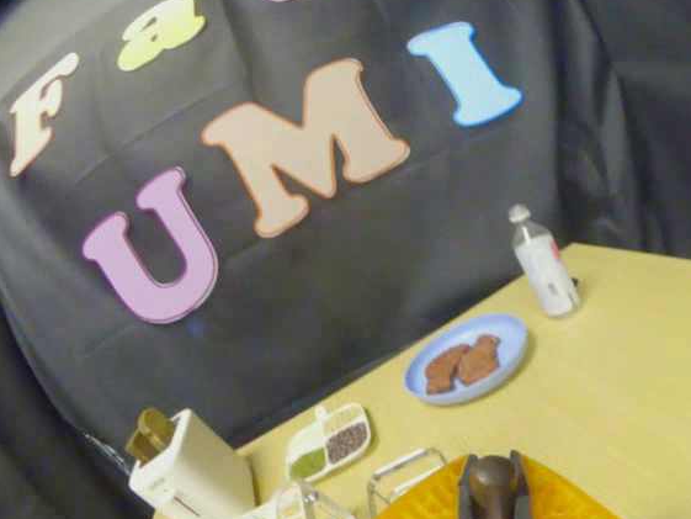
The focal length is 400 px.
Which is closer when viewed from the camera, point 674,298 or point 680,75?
point 674,298

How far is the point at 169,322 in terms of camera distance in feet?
2.868

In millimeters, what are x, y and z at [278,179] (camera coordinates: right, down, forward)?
(-158, -201, 882)

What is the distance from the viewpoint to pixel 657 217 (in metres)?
0.844

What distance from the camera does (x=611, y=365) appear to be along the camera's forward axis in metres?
0.373

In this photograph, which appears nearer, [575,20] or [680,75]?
[680,75]

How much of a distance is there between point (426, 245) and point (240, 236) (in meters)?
0.422

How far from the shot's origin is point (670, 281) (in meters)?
0.435

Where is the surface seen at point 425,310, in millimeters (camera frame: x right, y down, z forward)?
(182, 133, 909)

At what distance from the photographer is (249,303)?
89.1cm

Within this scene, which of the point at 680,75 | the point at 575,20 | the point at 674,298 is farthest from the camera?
the point at 575,20

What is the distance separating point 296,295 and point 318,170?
1.028ft

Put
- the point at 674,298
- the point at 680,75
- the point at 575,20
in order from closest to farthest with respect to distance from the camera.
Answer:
the point at 674,298, the point at 680,75, the point at 575,20

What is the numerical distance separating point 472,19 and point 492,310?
2.823 ft

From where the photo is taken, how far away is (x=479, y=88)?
34.36 inches

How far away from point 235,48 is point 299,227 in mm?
549

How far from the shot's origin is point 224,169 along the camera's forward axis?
2.848ft

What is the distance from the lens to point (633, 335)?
15.40 inches

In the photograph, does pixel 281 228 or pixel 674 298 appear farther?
pixel 281 228

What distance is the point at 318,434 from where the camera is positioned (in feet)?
1.986

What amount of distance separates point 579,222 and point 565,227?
0.047 metres

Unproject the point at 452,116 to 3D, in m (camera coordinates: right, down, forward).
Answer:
(0.225, -0.395, 0.887)

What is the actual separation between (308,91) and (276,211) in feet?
1.051
